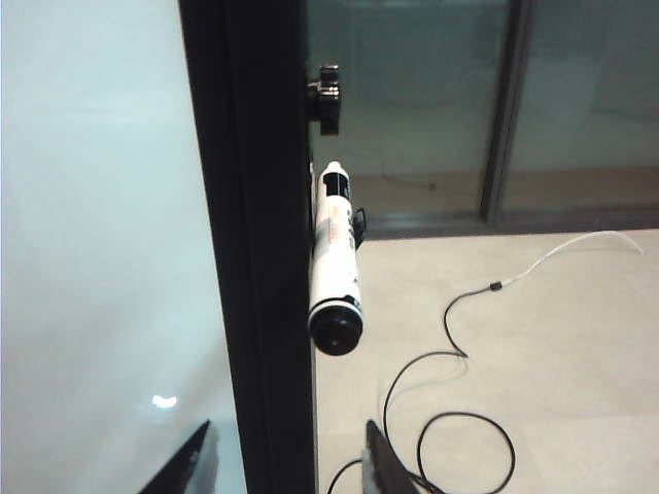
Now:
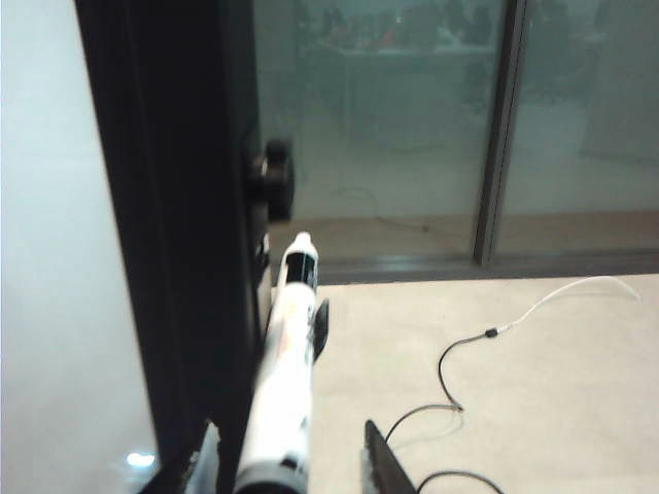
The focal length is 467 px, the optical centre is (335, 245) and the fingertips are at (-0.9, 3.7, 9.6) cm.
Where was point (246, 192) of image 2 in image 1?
[306, 110]
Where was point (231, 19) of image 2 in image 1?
out of view
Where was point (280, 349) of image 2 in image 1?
[330, 236]
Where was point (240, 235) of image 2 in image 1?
[301, 142]
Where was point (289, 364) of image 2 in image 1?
[338, 247]
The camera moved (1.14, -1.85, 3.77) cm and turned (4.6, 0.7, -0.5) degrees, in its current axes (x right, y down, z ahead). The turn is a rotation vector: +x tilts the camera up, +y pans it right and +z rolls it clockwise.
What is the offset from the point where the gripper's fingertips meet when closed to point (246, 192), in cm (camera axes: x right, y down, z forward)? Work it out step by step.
In image 1: (306, 110)
Lens distortion: small
Without the rotation = (306, 110) rotated by (-4.6, -0.7, 0.5) degrees = (302, 149)
Disparity in x = 302 - 246 = 56 px
Pixels from centre = 302 - 335 = -33 px
Depth = (focal length * move right - pixels from centre * move ahead) / disparity = (467 * 1.14 - (-33) * 3.77) / 56 = (532.38 - (-124.41)) / 56 = 656.79 / 56 = 11.7 cm
Right of the camera = (x - centre x) * depth / focal length = (246 - 335) * 11.7 / 467 = -2.2 cm
Down from the camera = (y - centre y) * depth / focal length = (192 - 245) * 11.7 / 467 = -1.3 cm
Offset = (right, down, depth) - fingertips = (-2.2, -1.3, 11.7) - (-0.9, 3.7, 9.6) = (-1.3, -5.0, 2.1) cm
Would closing now pinch that exact spot? no
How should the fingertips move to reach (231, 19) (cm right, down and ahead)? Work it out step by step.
In image 1: out of view, so can't triangulate
Depth: about 9.8 cm
Right of the camera = (x - centre x) * depth / focal length = (231 - 335) * 9.8 / 467 = -2.2 cm
Down from the camera = (y - centre y) * depth / focal length = (19 - 245) * 9.8 / 467 = -4.7 cm
Offset = (right, down, depth) - fingertips = (-2.2, -4.7, 9.8) - (-0.9, 3.7, 9.6) = (-1.3, -8.4, 0.2) cm
Would closing now pinch that exact spot? no
